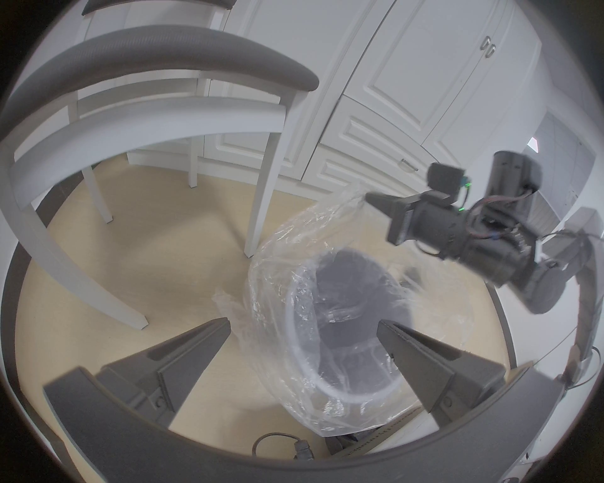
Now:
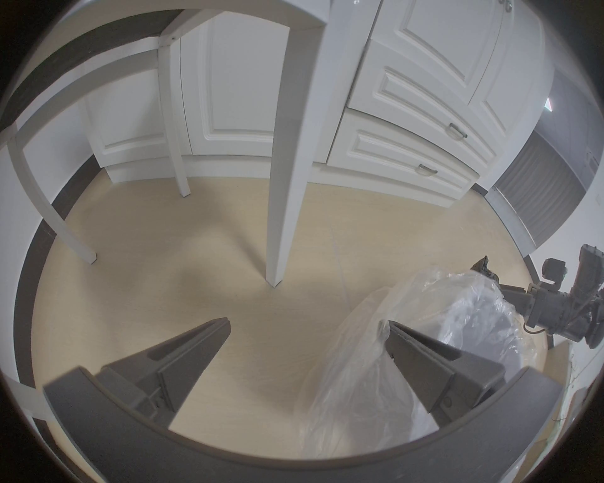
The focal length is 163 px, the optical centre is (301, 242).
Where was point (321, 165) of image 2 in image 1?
[297, 181]
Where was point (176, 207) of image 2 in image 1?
[185, 194]
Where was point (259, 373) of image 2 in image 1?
[228, 310]
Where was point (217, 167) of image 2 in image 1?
[219, 170]
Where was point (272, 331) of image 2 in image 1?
[243, 284]
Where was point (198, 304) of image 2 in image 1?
[194, 260]
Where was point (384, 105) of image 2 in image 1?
[346, 143]
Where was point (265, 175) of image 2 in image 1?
[254, 183]
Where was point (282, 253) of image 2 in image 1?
[257, 228]
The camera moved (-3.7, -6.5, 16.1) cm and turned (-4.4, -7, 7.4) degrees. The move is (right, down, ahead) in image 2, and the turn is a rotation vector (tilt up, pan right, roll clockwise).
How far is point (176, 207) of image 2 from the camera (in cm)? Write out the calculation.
Same point in image 1: (185, 194)
Lens distortion: too large to triangulate
Depth ~ 37.7 cm
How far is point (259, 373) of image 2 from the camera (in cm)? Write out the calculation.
Same point in image 1: (228, 310)
Lens distortion: too large to triangulate
Depth ~ 22.2 cm
